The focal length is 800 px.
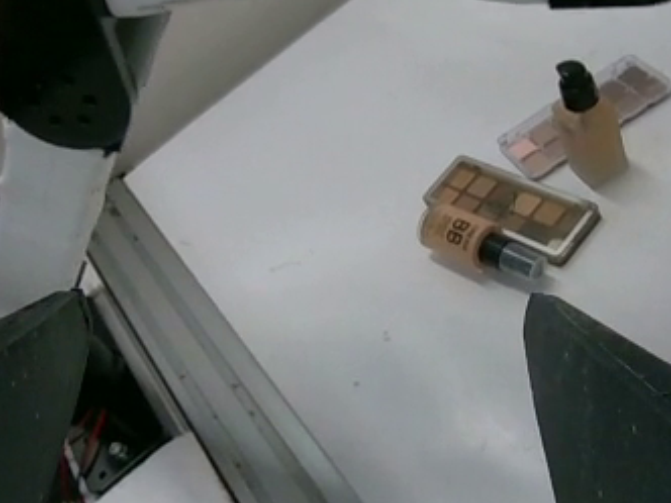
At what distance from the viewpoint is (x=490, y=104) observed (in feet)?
2.20

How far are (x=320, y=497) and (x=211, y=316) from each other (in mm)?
199

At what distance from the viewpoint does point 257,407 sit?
582mm

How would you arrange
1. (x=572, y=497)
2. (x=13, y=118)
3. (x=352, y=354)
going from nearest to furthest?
(x=572, y=497), (x=13, y=118), (x=352, y=354)

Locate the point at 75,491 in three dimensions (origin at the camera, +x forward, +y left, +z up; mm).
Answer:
(596, 193, -178)

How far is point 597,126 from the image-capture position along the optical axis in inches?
21.02

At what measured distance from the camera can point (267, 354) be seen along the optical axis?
1.992 feet

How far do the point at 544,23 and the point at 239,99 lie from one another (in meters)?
0.32

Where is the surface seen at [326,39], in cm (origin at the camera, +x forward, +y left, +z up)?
(83.9, 1.0, 22.7)

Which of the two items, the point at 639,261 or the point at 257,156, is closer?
the point at 639,261

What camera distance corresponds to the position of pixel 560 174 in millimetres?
593

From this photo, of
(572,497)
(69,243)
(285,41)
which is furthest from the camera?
(285,41)

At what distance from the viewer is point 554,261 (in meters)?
0.54

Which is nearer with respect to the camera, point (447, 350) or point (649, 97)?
point (447, 350)

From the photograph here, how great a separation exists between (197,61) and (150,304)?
308 mm

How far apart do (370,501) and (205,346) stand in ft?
0.67

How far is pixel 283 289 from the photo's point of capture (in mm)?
641

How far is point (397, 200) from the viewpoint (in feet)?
2.12

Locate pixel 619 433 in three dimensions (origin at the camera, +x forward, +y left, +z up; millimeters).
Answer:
(103, -36, -23)

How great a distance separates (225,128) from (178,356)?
10.71 inches

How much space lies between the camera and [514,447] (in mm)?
481

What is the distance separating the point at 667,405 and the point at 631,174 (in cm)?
51.0

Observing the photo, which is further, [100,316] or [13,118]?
[100,316]
